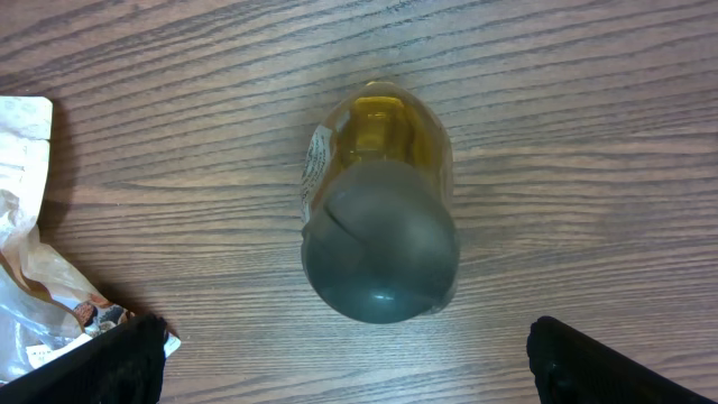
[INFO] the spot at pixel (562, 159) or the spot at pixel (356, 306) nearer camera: The spot at pixel (356, 306).
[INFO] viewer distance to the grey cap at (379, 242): 66 mm.
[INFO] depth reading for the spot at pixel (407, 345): 269 mm.
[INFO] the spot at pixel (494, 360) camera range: 270 mm.
